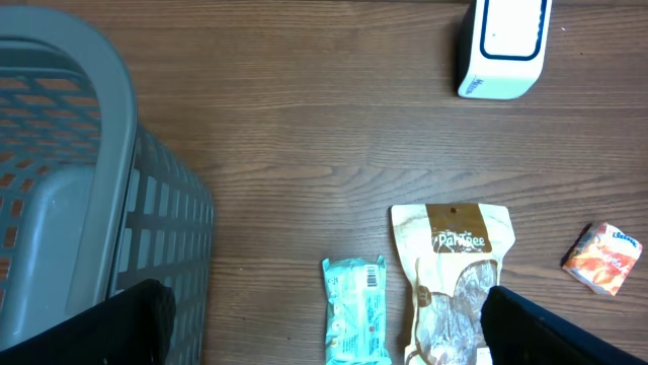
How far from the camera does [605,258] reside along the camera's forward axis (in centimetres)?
39.0

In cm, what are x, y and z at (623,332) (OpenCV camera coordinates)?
(36.5, 18.2, 40.1)

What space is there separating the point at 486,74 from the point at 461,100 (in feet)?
0.190

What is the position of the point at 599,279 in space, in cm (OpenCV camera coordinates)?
(32.5, 11.3, 38.6)

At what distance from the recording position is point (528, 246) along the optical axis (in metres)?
0.420

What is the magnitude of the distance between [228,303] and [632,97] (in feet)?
2.014

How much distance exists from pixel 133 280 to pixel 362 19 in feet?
1.461

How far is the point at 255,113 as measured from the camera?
0.456m

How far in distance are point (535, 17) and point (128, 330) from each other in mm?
490

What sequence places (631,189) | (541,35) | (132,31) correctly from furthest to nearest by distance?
1. (132,31)
2. (631,189)
3. (541,35)

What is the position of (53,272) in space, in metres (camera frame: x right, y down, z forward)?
(-0.315, 0.102, 0.376)

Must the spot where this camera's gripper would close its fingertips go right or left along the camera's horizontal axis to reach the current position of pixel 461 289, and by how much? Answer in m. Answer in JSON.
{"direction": "right", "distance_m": 0.156}

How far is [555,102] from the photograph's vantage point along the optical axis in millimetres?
454

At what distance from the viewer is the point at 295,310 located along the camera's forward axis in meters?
0.410

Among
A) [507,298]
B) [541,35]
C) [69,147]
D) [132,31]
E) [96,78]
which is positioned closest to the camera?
[507,298]

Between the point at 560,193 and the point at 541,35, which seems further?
the point at 560,193

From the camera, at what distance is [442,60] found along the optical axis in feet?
1.531

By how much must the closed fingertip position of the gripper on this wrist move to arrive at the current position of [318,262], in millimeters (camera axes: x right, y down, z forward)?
(-8, 66, 325)

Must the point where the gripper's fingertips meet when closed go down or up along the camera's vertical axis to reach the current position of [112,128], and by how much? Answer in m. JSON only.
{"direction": "up", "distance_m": 0.057}

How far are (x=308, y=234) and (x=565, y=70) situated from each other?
429 millimetres

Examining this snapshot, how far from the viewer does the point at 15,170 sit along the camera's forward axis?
34.7cm

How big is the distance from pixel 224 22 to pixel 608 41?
55.7 cm

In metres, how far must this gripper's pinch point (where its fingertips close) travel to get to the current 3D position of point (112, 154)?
0.104

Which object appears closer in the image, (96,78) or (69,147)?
(96,78)

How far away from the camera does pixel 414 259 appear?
1.275ft

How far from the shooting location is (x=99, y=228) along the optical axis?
130mm
